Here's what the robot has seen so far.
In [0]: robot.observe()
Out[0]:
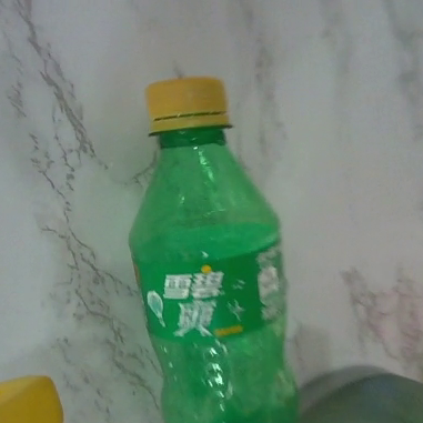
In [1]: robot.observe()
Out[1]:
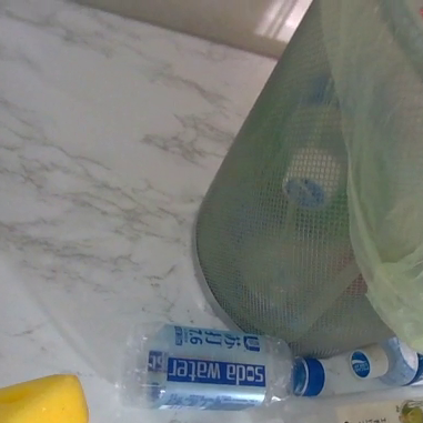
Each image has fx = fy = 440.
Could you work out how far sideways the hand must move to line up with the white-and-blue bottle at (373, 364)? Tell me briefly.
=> 3.5 in right, approximately.
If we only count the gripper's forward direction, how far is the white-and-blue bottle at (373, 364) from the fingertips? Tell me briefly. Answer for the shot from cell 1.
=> 9.2 in from the fingertips.
